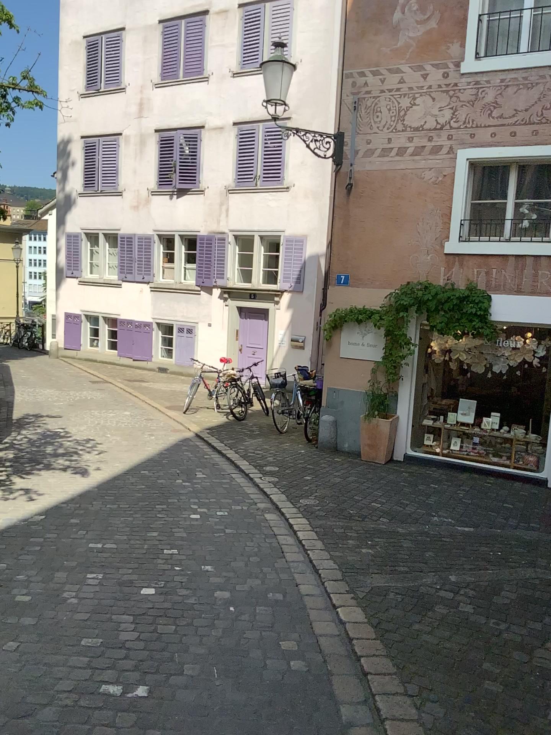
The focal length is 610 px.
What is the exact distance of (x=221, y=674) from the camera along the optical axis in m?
2.78

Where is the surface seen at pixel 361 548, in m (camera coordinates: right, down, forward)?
(0.65, 1.40, 4.67)

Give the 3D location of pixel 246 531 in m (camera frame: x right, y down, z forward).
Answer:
(-0.24, 1.35, 4.98)

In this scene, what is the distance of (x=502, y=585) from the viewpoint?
3.98 metres

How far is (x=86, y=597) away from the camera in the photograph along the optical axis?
11.4 feet

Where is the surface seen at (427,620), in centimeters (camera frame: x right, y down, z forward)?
(86, 145, 347)

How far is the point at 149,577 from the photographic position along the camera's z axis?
386cm

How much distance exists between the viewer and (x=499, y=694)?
2760mm

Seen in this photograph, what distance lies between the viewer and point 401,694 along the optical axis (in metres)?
2.69

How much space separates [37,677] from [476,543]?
3431 millimetres

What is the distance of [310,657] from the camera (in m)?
3.01

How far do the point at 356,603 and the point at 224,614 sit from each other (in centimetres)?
81

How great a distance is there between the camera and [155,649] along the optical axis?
2.95 m

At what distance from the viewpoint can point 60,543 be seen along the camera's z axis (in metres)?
4.36
